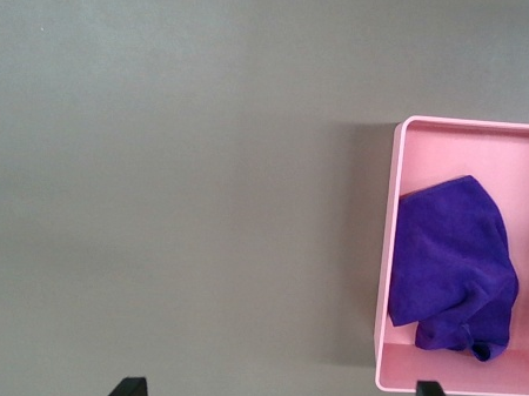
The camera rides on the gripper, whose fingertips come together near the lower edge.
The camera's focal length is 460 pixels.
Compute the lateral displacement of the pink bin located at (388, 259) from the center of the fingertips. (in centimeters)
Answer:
9.6 centimeters to the right
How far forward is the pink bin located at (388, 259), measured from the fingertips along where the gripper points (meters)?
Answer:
approximately 0.354 meters
